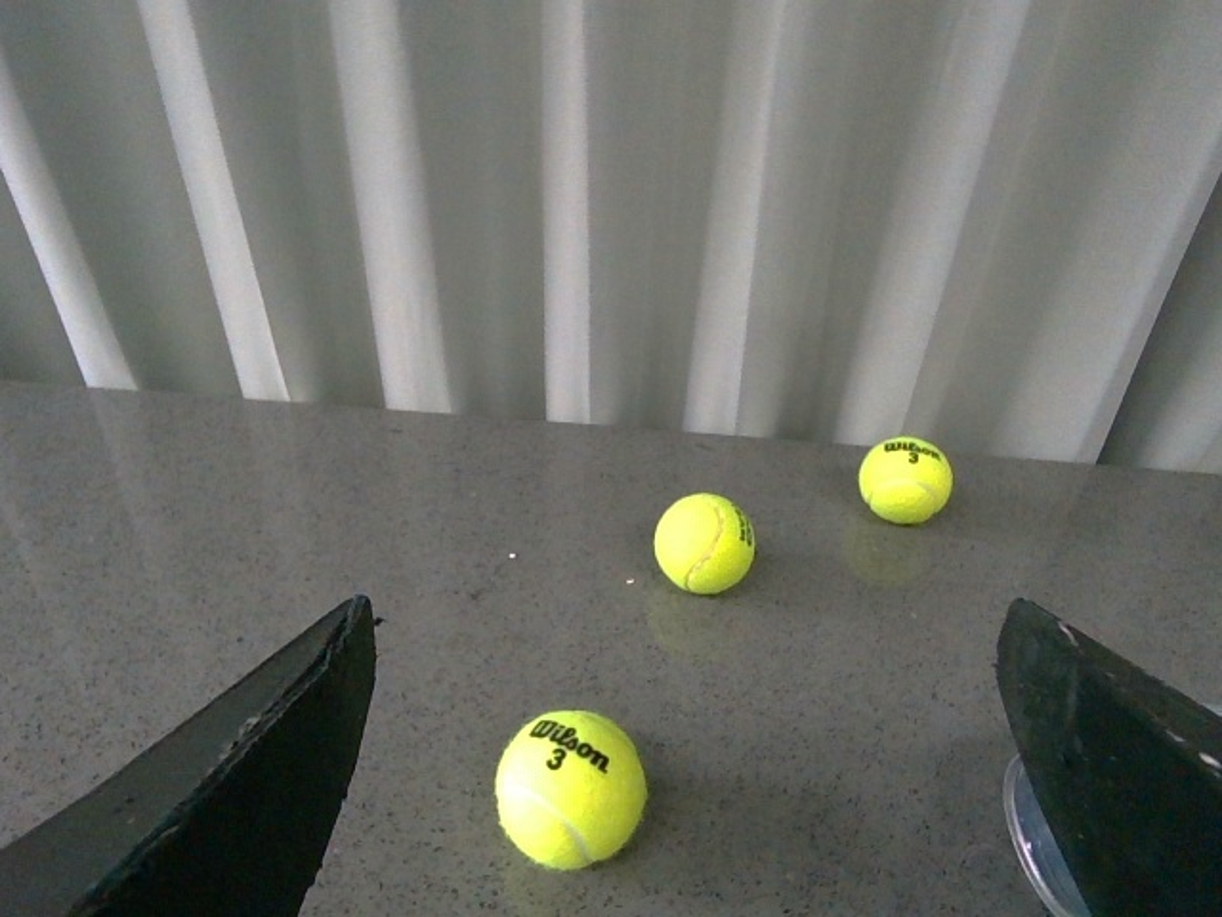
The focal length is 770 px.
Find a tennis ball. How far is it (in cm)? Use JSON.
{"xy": [569, 774], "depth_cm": 33.0}
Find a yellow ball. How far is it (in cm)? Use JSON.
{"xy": [905, 478], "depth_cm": 57.8}
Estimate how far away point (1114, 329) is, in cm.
63.4
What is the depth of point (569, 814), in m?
0.323
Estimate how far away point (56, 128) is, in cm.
61.6
